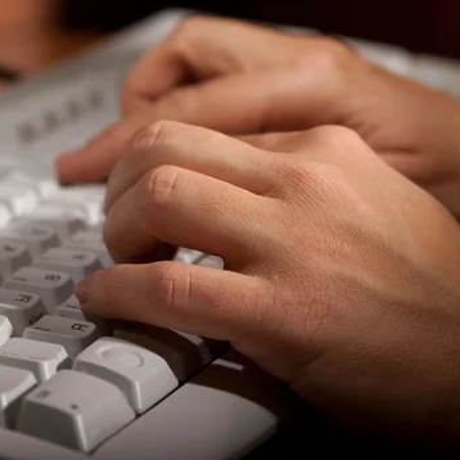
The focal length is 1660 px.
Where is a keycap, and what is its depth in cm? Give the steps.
Position in the image: (74, 411)
Endpoints: (20, 412), (131, 410)
Span in the image = sqrt((131 - 20)**2 + (412 - 410)**2) = 111 px
True span ~ 2.1 cm
Depth = focal length * true span / span in the image = 1660 * 2.1 / 111 = 31.4 cm
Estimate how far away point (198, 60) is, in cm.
44.7
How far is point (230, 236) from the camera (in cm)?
34.2
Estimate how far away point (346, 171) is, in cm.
36.2
